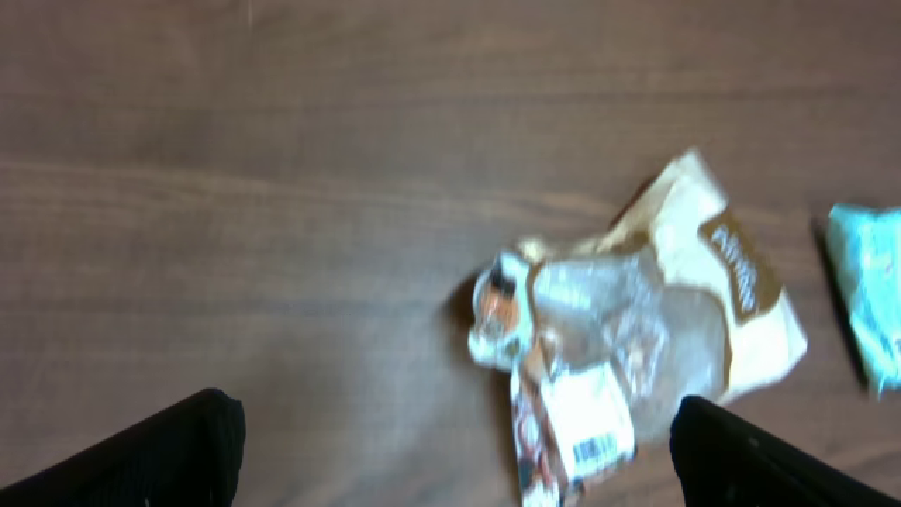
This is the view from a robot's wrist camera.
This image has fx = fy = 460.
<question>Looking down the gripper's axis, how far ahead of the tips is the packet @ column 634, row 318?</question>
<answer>0.137 m</answer>
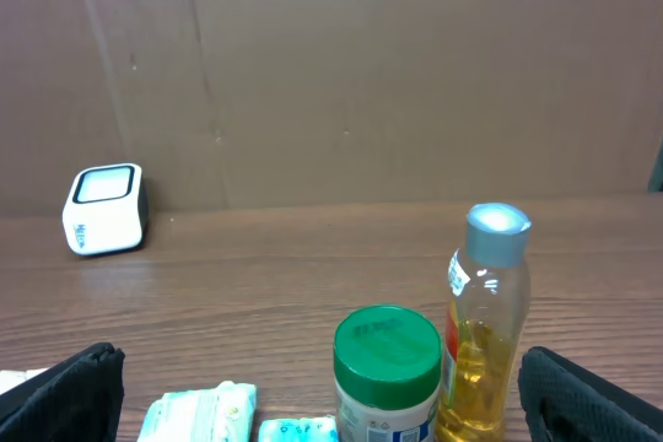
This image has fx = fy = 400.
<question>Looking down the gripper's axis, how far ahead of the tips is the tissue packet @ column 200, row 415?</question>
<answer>0.109 m</answer>
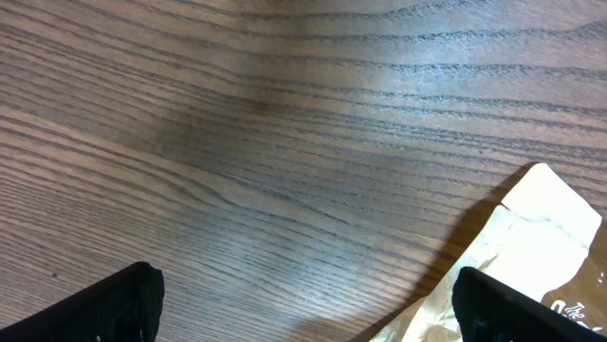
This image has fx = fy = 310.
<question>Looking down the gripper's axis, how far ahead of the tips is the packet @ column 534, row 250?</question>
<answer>0.051 m</answer>
